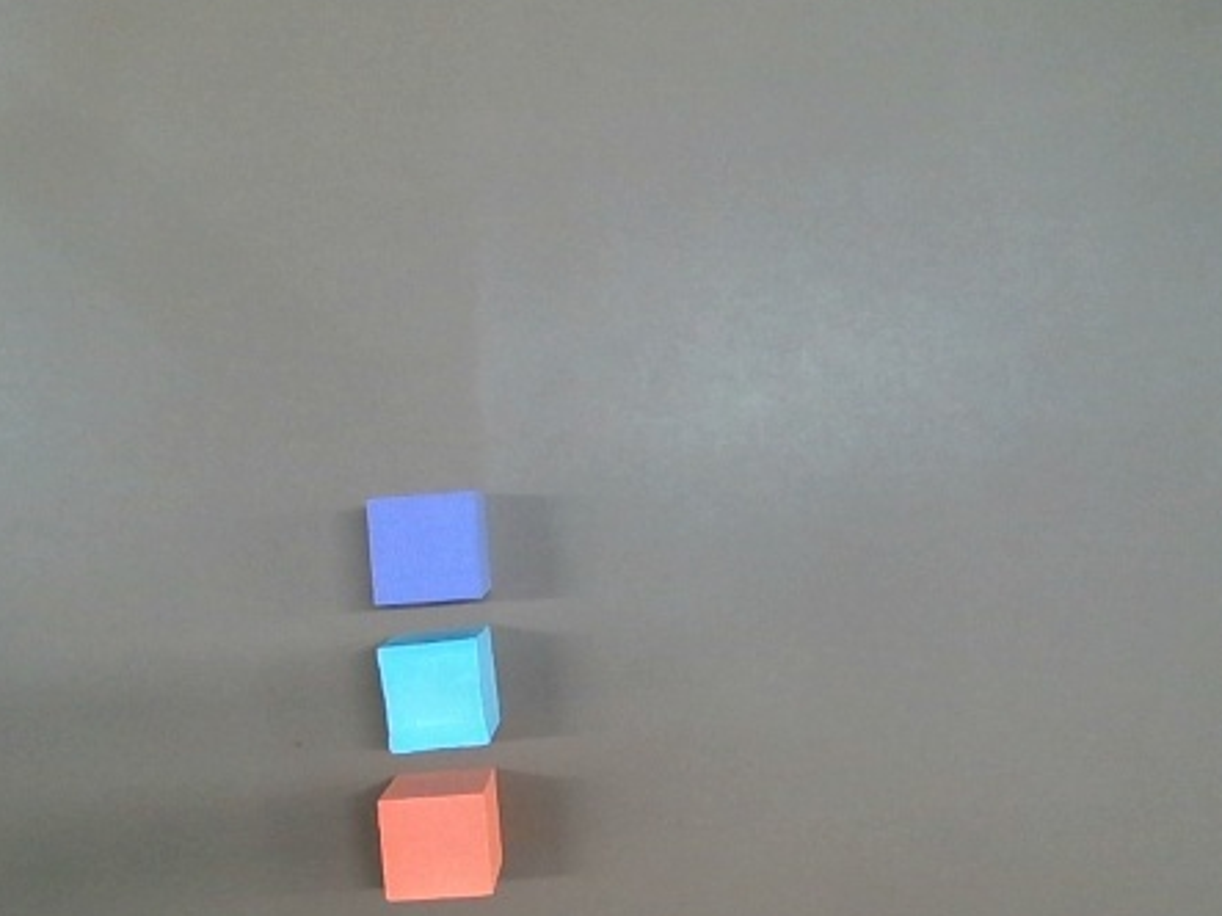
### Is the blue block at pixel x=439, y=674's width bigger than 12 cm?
No.

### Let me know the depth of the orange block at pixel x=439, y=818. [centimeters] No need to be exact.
Around 61 cm.

